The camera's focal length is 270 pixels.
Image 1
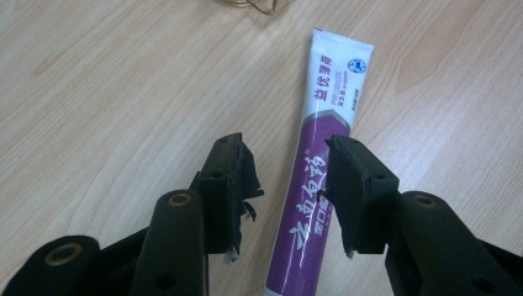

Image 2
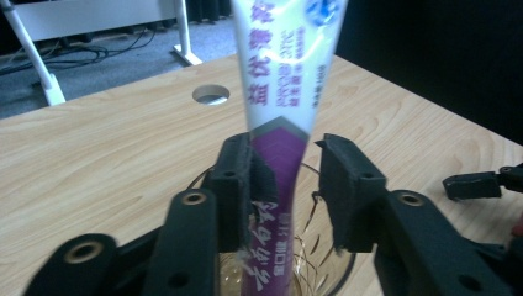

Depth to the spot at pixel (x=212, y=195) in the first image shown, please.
7.6 cm
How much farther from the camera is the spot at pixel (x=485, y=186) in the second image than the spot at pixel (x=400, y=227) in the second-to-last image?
16.4 cm
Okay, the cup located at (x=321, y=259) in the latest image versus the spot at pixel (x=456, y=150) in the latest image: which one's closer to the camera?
the cup located at (x=321, y=259) in the latest image
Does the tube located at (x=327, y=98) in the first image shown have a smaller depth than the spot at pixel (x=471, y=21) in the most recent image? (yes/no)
yes
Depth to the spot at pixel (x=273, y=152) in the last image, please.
9.1 cm
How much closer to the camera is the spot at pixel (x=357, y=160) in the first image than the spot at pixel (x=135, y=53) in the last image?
151.4 cm
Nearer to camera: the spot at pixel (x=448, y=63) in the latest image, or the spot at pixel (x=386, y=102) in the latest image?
the spot at pixel (x=386, y=102) in the latest image
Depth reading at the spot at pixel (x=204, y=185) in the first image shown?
7.6 cm
